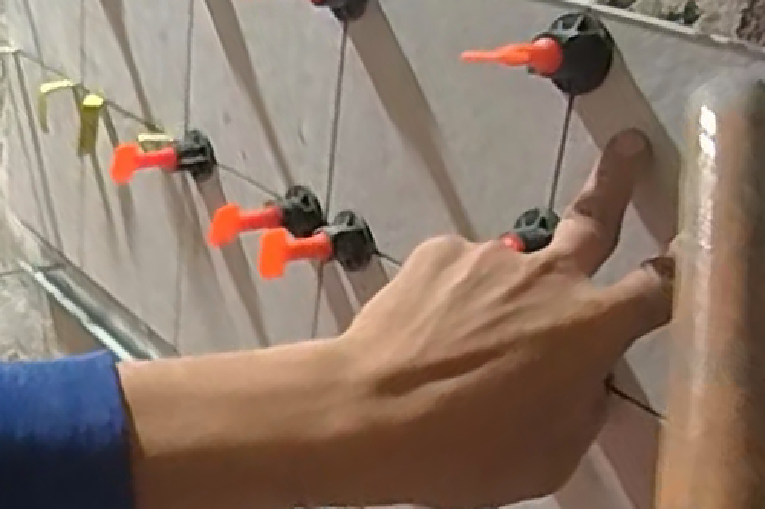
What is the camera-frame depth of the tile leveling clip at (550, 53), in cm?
38.2
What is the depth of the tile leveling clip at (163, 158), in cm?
62.5
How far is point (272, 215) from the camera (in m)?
0.536
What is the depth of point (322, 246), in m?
0.501
